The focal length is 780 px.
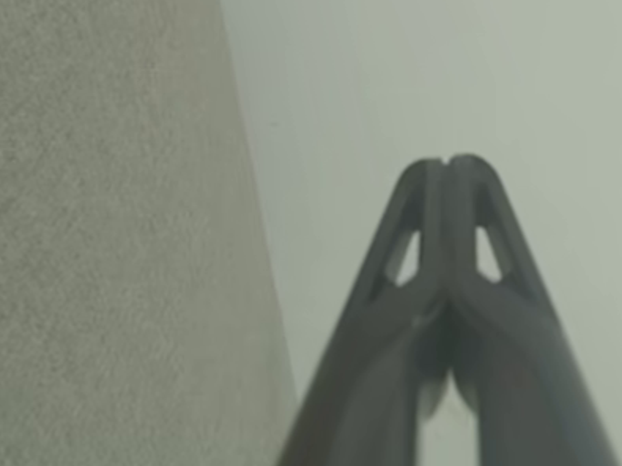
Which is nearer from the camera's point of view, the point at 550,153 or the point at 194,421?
the point at 194,421

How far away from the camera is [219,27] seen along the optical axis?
40.1cm

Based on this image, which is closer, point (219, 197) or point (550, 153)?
point (219, 197)

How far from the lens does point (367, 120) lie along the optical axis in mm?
703

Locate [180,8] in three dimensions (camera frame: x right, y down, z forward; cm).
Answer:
(-5.8, -10.0, 35.3)

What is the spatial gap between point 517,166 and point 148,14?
46.0 centimetres

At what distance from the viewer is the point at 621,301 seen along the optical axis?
31.53 inches

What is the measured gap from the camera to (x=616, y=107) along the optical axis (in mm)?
648

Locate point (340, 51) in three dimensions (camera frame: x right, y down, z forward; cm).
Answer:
(2.4, -15.6, 66.1)

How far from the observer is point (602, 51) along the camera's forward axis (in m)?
0.61

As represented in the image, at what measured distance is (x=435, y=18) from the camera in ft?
2.04

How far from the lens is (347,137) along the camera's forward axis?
0.72 metres

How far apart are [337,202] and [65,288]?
1.681ft

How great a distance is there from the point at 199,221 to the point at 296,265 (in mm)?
458

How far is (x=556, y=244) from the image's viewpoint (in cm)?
75.8

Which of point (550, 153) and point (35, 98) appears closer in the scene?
point (35, 98)

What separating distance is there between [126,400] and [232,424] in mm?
125

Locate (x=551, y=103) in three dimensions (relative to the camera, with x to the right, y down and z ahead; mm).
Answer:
(211, -114, 657)

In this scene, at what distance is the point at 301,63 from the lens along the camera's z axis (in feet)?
2.22

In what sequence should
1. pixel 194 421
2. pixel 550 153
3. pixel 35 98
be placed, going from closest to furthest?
pixel 35 98, pixel 194 421, pixel 550 153

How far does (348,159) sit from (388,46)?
12.9 cm

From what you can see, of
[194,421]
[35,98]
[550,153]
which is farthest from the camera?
[550,153]

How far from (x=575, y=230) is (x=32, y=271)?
60.1 centimetres
